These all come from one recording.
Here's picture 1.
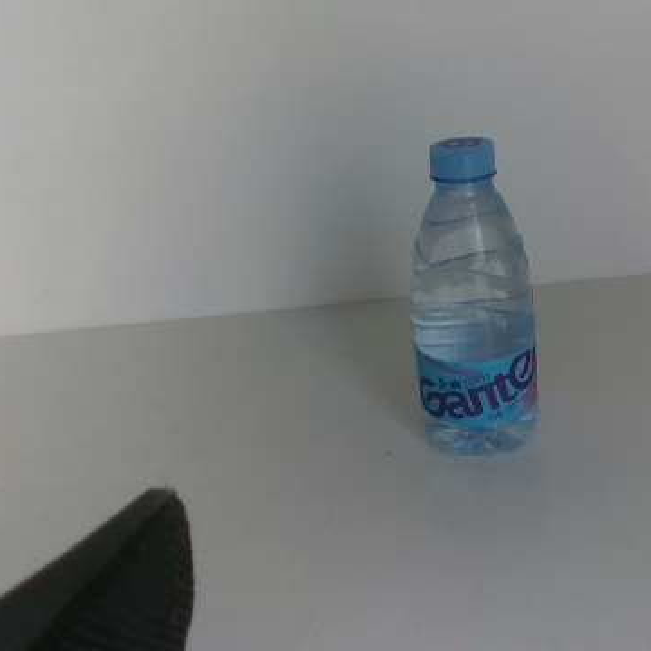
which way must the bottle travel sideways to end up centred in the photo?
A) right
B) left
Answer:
B
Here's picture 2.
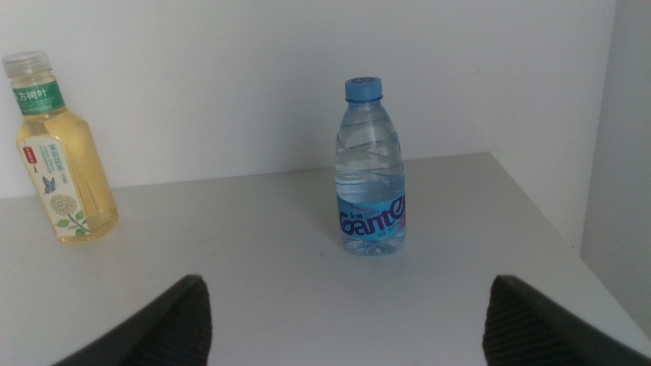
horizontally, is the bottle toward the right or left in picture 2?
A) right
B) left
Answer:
B
